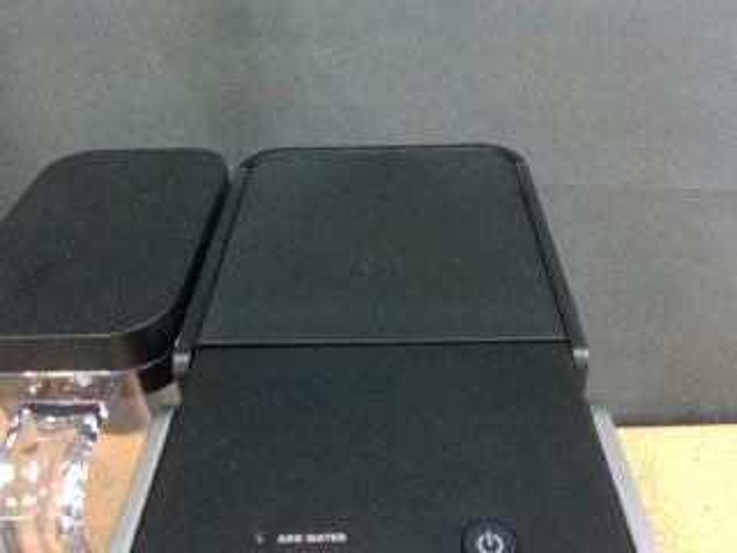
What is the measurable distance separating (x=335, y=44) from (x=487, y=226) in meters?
0.212

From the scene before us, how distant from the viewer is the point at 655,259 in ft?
1.671

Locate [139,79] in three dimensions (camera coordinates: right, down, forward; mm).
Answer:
(-146, -119, 430)

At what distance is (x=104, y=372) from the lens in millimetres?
219

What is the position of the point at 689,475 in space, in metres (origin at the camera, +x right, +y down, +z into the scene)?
(0.231, 0.149, 0.529)

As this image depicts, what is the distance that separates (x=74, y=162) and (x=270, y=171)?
81 mm

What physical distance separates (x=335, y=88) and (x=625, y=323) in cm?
28.3

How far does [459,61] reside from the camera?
1.415 feet

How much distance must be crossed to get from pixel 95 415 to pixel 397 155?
14.9 centimetres

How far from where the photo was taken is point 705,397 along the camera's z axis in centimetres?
57.4

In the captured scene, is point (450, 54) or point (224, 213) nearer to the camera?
point (224, 213)

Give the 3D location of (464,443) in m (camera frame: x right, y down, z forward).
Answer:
(0.021, 0.041, 0.175)

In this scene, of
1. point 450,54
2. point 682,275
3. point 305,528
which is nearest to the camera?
point 305,528

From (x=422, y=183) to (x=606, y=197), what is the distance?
0.256 m

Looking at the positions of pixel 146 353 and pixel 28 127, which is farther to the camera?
pixel 28 127

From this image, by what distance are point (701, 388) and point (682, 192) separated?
0.583 feet

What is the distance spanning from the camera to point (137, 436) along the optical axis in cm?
23.4

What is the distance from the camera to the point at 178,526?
159 mm

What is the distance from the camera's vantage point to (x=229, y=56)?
41.9 centimetres

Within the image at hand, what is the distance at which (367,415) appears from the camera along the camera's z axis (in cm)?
18.2

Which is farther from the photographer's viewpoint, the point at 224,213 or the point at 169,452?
the point at 224,213

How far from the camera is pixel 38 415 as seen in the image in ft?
0.733

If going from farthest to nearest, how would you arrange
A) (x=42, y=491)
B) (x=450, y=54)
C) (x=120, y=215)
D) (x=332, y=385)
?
(x=450, y=54)
(x=120, y=215)
(x=42, y=491)
(x=332, y=385)
